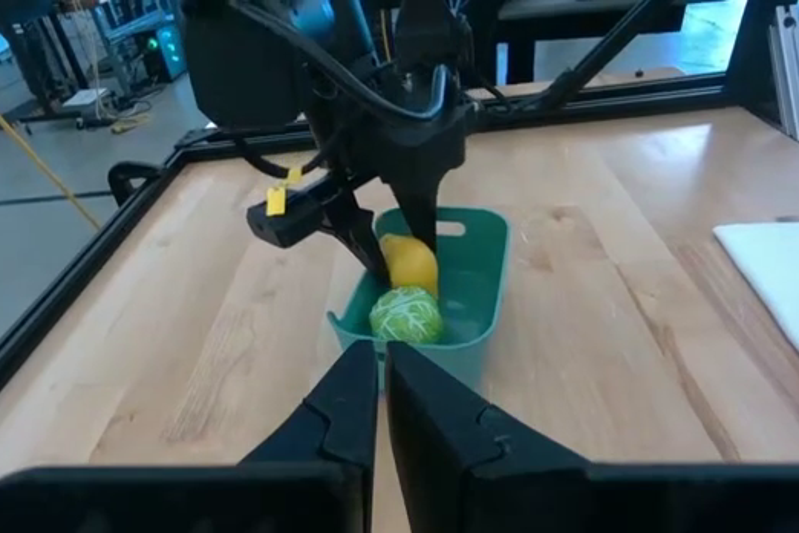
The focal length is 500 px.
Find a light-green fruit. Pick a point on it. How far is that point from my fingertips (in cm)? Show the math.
Where the fingertips would meet: pixel (383, 367), depth ~ 11.0 cm
Light-green fruit: pixel (406, 319), depth ~ 32.5 cm
Forward = object depth - fingertip depth = 32.5 - 11.0 = 21.5 cm
Right of the fingertips ~ 3.5 cm
Down from the fingertips ~ 0.6 cm
Total distance = sqrt(forward**2 + right**2 + down**2) = sqrt(21.5**2 + 3.5**2 + 0.6**2) = 21.8 cm
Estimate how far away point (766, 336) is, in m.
0.317
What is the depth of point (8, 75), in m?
5.087
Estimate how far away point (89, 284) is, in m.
0.498
